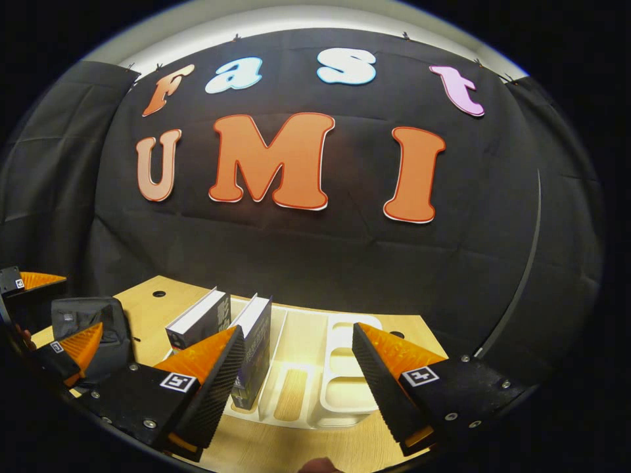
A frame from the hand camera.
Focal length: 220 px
distance from camera to the spot at x=202, y=359?
In camera coordinates, the spot at x=202, y=359 has a depth of 8.5 cm.
Guess how far the spot at x=271, y=251 is from the lens.
The spot at x=271, y=251 lies at roughly 60.0 cm from the camera.
is the spot at x=319, y=123 nearer to camera compared to the spot at x=267, y=202
(Y/N)
Y
